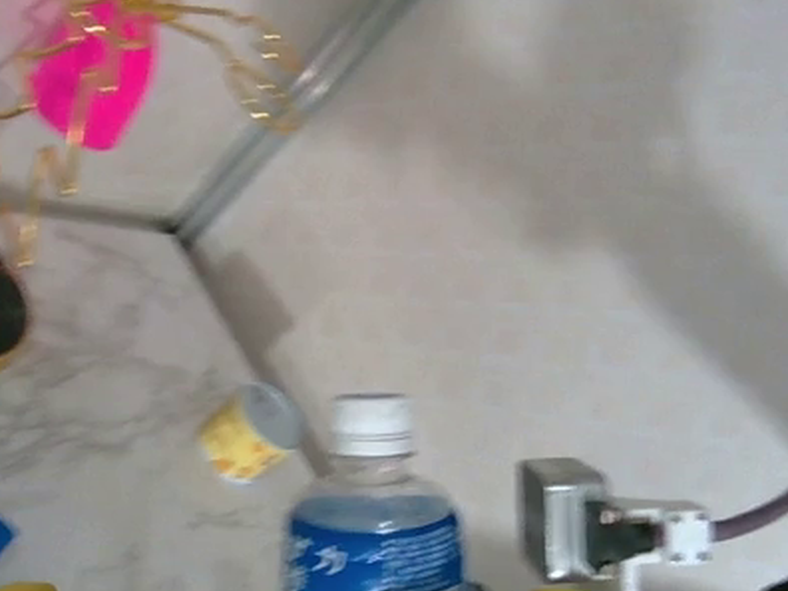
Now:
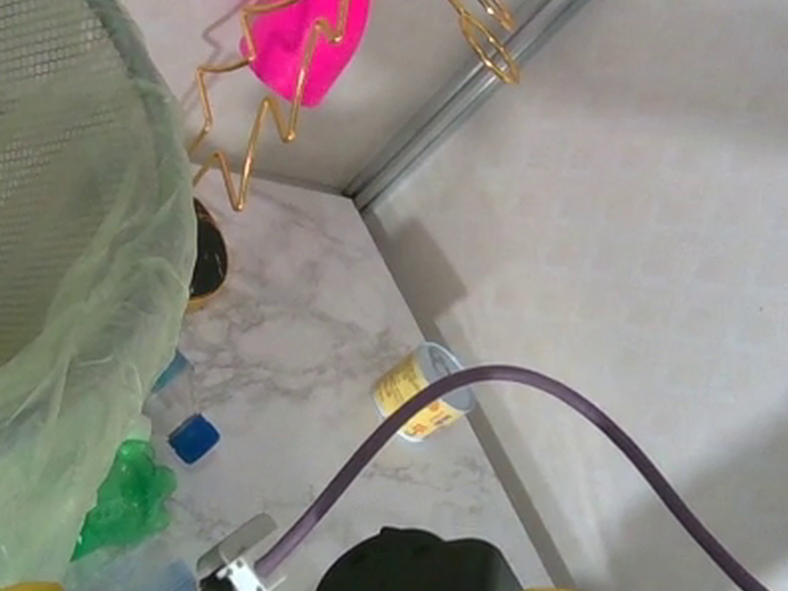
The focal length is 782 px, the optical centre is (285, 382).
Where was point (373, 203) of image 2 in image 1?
[196, 237]
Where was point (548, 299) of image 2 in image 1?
[371, 327]
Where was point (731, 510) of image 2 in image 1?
hidden
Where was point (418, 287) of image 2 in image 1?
[247, 320]
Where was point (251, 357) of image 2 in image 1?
[62, 413]
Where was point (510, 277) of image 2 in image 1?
[334, 307]
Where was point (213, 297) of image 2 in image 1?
[16, 354]
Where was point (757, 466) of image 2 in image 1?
hidden
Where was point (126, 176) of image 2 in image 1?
out of view
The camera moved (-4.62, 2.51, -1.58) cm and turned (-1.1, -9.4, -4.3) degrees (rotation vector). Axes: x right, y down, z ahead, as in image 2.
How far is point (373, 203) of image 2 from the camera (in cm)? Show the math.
Same point in image 1: (196, 237)
Lens distortion: small
Corrected for the turn = (196, 237) rotated by (1.1, 9.4, 4.3) degrees = (336, 221)
Disparity in x = 336 − 373 = -37 px
Pixels from centre = 336 − 285 = 51 px
Depth = (focal length × move right − pixels from centre × move ahead) / disparity = (782 × (-4.62) − 51 × (-1.58)) / (-37) = (-3612.84 − (-80.58)) / (-37) = -3532.26 / (-37) = 95.5 cm
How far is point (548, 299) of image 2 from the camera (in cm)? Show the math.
Same point in image 1: (371, 327)
Lens distortion: small
Corrected for the turn = (371, 327) rotated by (1.1, 9.4, 4.3) degrees = (509, 322)
Disparity in x = 509 − 548 = -39 px
Pixels from centre = 509 − 285 = 224 px
Depth = (focal length × move right − pixels from centre × move ahead) / disparity = (782 × (-4.62) − 224 × (-1.58)) / (-39) = (-3612.84 − (-353.92)) / (-39) = -3258.92 / (-39) = 83.6 cm
